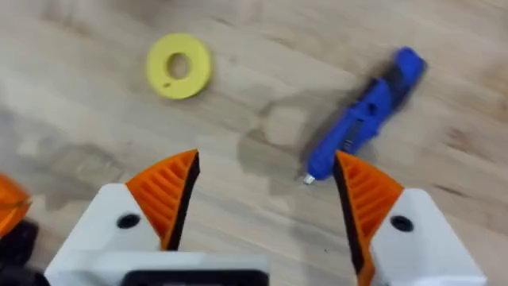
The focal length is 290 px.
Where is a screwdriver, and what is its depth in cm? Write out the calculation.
Position in the image: (365, 111)
Edge pixels: (305, 182), (419, 56)
Span in pixels = √((419 - 305)² + (182 - 56)²) = 170 px
True span ≈ 22.4 cm
Depth = focal length · true span / span in pixels = 290 · 22.4 / 170 = 38.2 cm
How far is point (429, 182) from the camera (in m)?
0.415
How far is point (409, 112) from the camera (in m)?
0.408
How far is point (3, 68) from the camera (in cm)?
42.9
